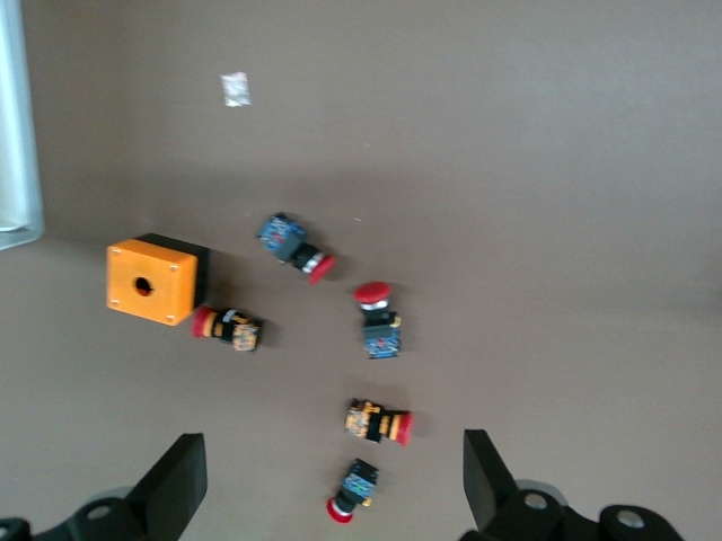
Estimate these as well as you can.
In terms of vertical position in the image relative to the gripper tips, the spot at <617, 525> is further down.
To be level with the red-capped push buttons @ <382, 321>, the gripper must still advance 29.5 cm.
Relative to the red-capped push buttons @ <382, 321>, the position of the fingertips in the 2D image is lower.
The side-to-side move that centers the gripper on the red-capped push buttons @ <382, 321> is 2.9 cm to the right.
